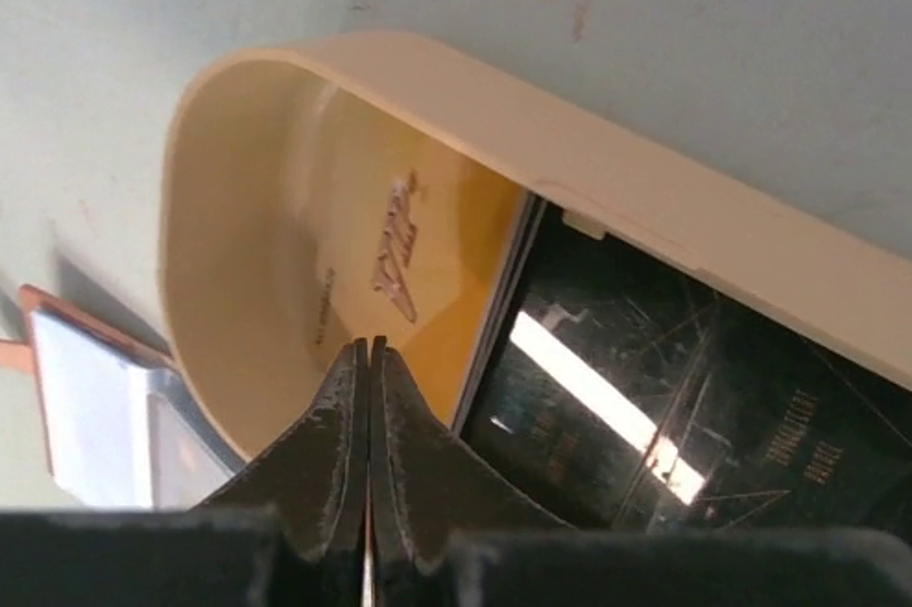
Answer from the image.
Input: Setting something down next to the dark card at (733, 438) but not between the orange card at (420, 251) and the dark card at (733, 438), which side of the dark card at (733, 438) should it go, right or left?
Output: Right
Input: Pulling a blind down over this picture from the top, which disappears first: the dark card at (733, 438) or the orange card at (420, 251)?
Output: The orange card
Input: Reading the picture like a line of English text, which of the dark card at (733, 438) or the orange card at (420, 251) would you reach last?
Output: The dark card
